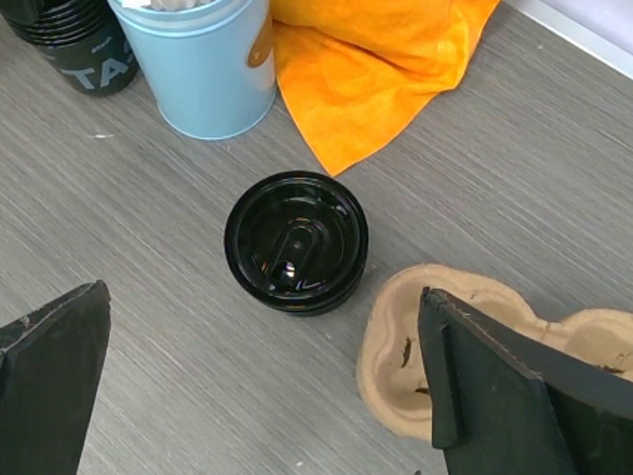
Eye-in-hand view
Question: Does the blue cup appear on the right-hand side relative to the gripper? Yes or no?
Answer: No.

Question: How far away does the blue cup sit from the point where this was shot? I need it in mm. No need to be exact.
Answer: 384 mm.

